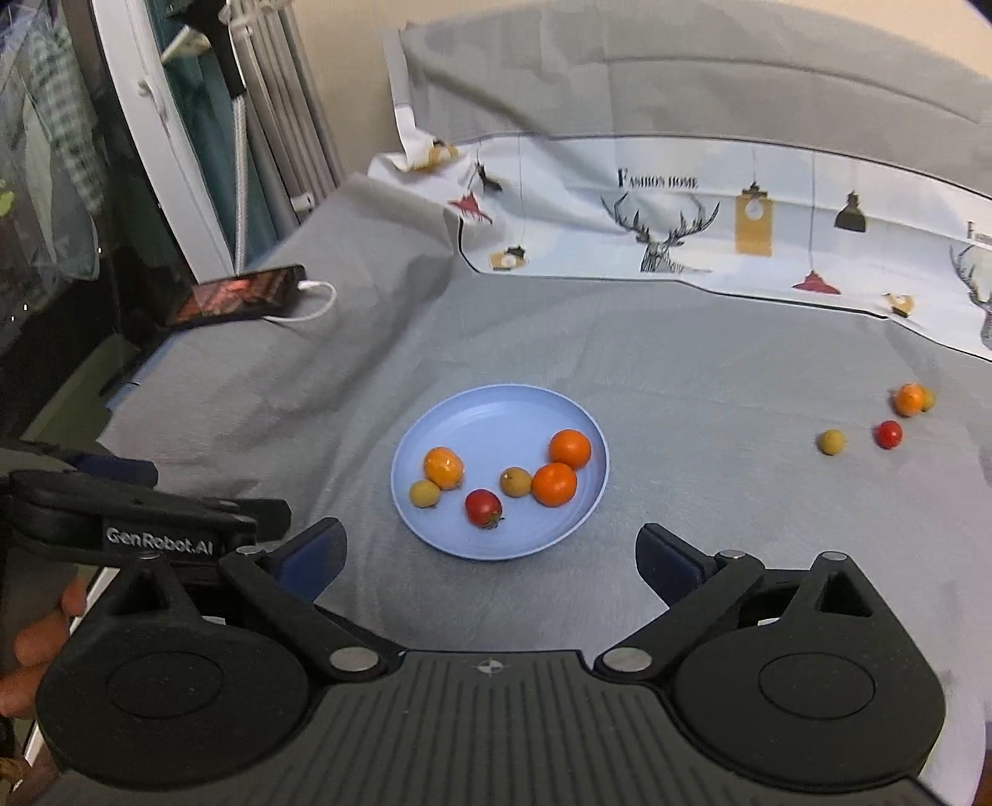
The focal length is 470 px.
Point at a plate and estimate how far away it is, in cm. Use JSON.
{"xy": [501, 426], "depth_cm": 45.5}
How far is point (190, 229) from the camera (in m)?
0.897
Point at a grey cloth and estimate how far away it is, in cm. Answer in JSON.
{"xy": [711, 395], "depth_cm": 44.7}
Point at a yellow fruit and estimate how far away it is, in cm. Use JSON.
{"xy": [514, 480], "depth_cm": 39.3}
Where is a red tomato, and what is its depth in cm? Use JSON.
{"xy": [483, 508], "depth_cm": 37.5}
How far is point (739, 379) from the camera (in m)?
0.455
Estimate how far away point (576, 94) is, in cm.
56.2
